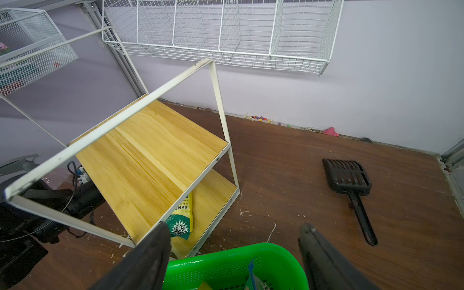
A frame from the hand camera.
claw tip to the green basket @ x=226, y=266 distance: 27.7 cm
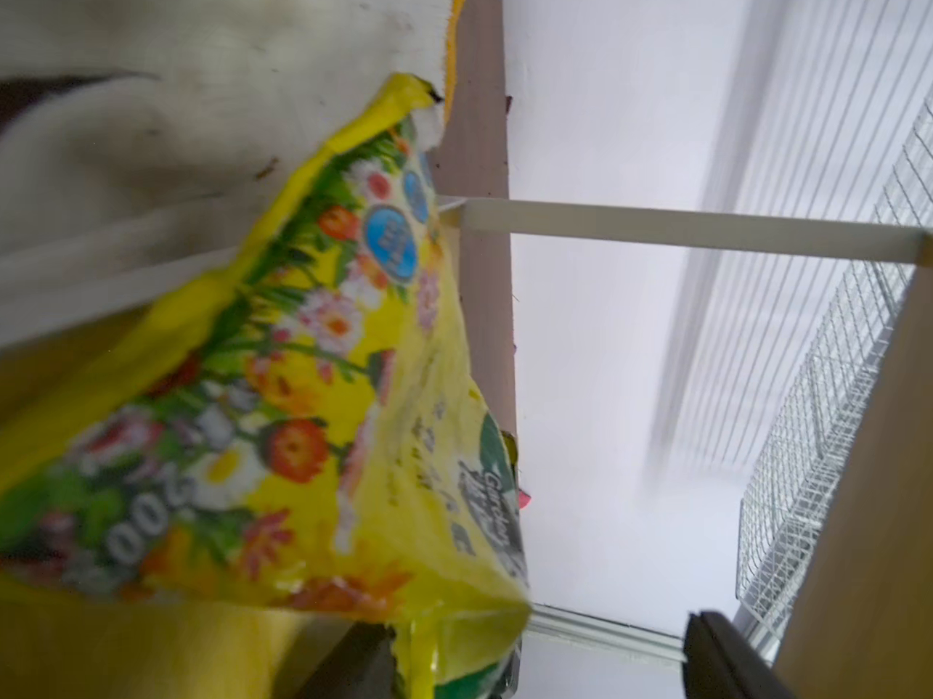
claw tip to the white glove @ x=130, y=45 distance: 12.5 cm
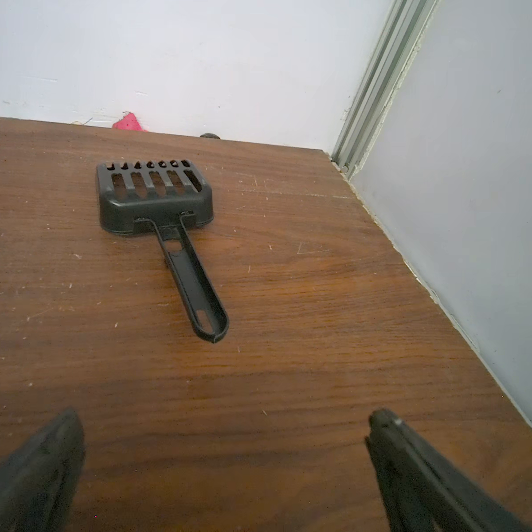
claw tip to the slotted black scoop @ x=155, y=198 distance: 19.0 cm
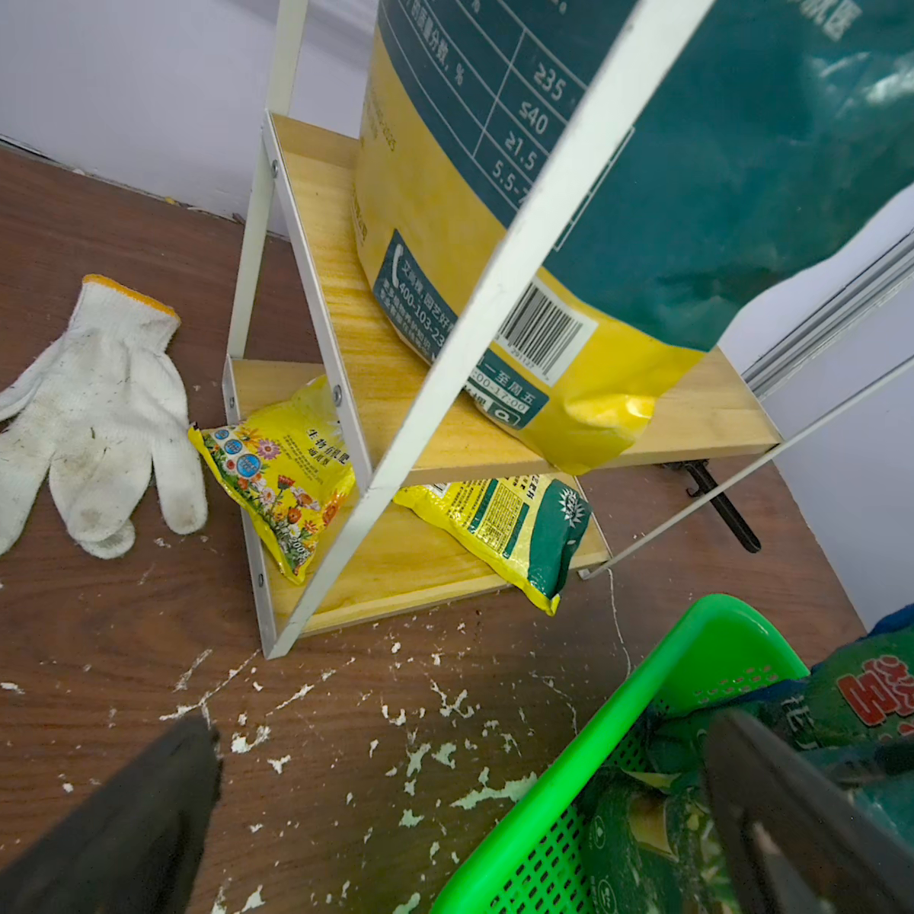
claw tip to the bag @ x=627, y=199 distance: 11.7 cm
